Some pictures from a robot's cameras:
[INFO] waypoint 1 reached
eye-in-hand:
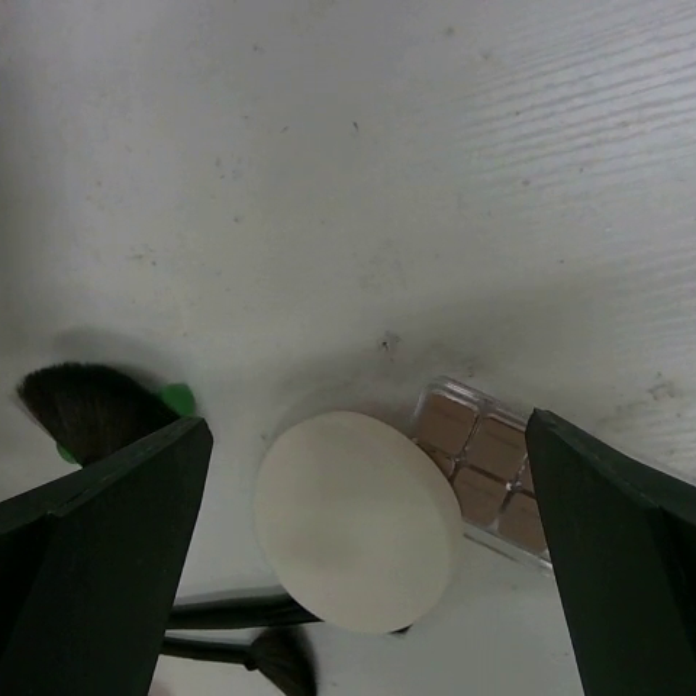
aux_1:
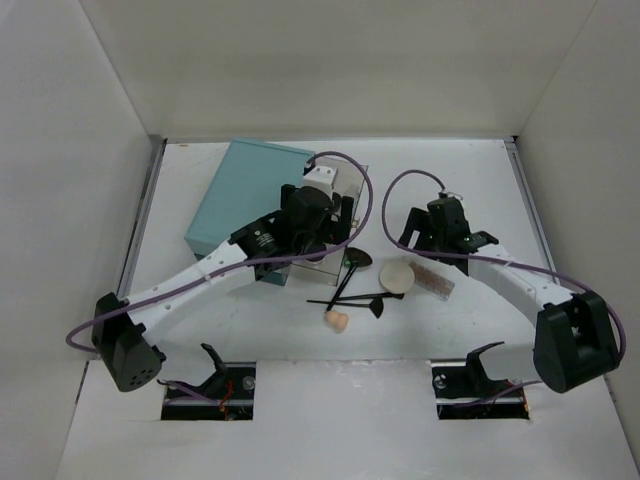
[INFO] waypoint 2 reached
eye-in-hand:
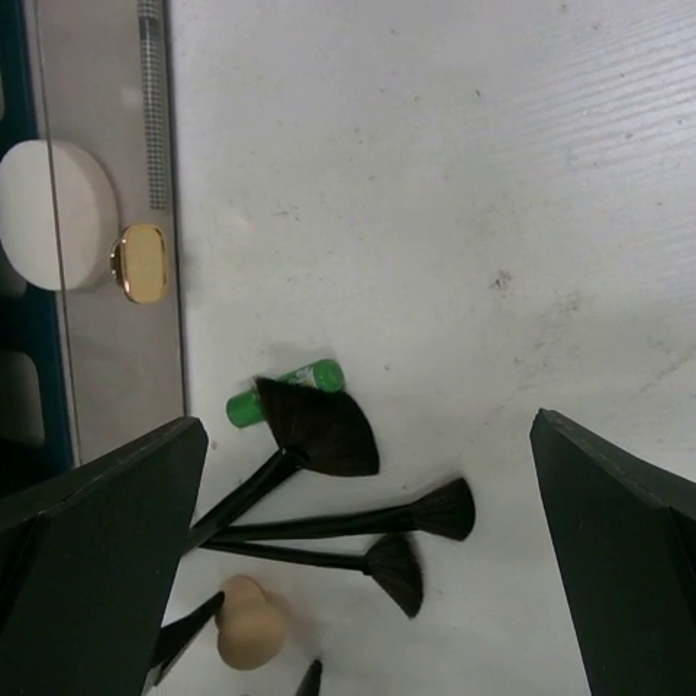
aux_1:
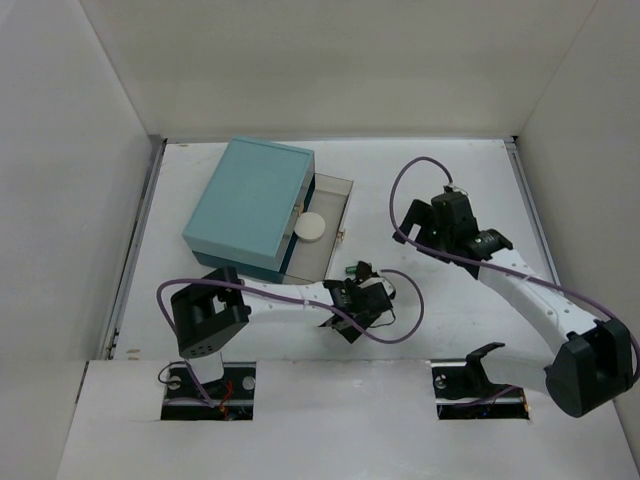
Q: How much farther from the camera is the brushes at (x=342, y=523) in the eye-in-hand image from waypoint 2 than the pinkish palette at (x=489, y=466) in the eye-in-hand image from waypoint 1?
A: 0.103 m
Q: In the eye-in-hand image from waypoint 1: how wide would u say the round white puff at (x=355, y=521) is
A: 0.087 m
